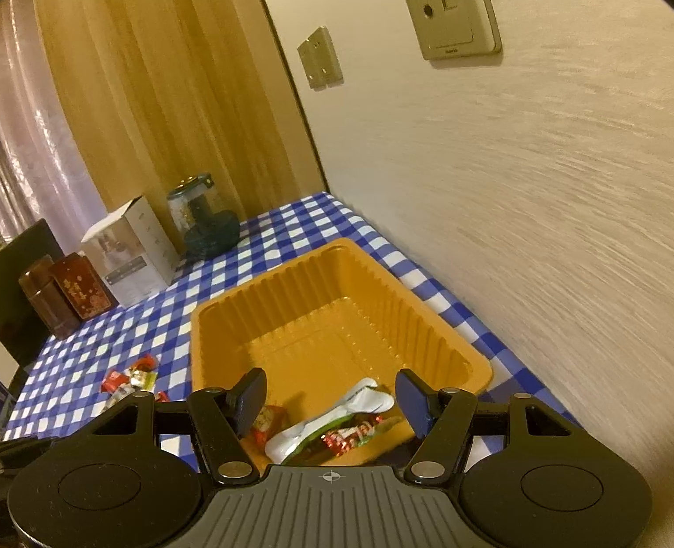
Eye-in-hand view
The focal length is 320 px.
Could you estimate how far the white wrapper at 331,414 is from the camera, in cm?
24.9
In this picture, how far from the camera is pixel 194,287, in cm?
57.7
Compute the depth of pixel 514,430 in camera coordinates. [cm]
6.5
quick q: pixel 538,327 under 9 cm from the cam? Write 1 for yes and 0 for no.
0
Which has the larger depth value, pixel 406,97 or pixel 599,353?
pixel 406,97
